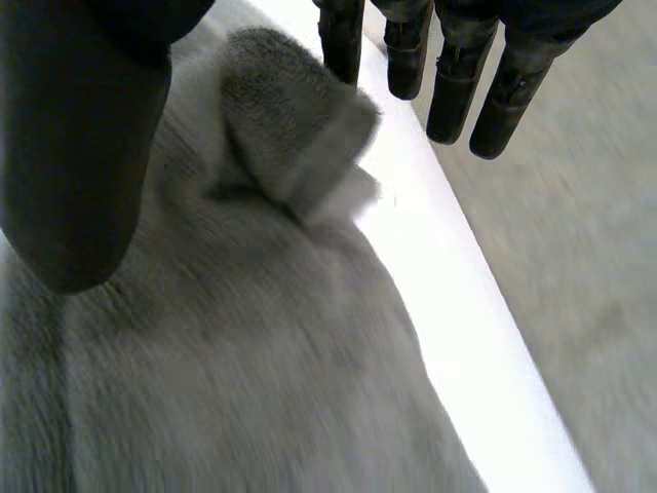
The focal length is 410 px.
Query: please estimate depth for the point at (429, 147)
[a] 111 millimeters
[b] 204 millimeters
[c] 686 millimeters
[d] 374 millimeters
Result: c
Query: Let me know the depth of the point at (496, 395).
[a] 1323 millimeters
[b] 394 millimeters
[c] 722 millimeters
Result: b
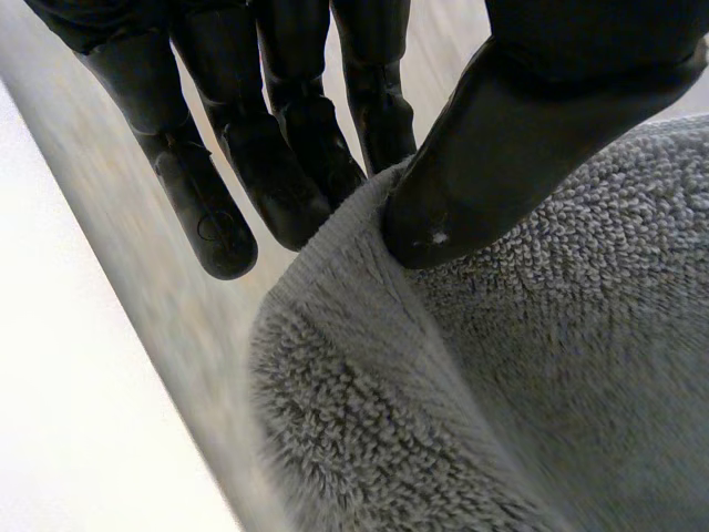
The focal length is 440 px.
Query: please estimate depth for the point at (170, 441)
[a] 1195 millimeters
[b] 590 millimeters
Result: b
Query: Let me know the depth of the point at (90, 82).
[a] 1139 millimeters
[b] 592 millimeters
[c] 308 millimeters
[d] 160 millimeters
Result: b
